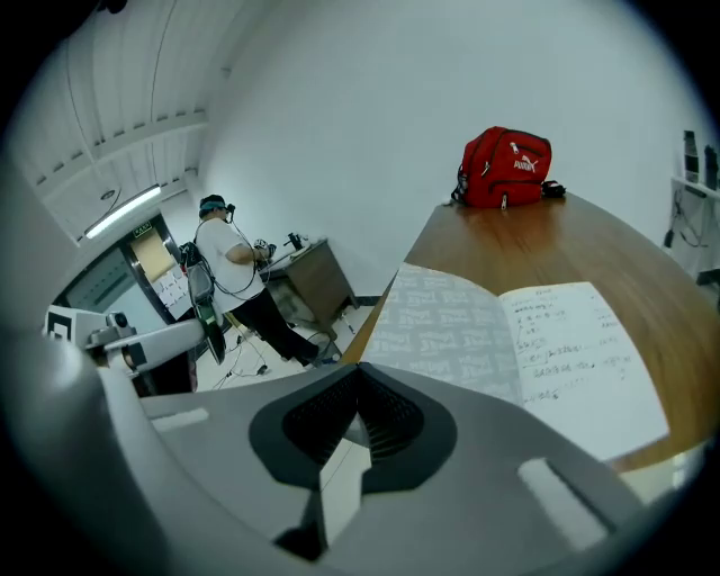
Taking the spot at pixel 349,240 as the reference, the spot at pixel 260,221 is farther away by 0.41 m.
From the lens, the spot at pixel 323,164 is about 0.98 m away.
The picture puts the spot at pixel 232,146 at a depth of 1.21 m.
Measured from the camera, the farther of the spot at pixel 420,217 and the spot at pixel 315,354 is the spot at pixel 315,354.
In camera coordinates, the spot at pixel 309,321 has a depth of 1.46 m.
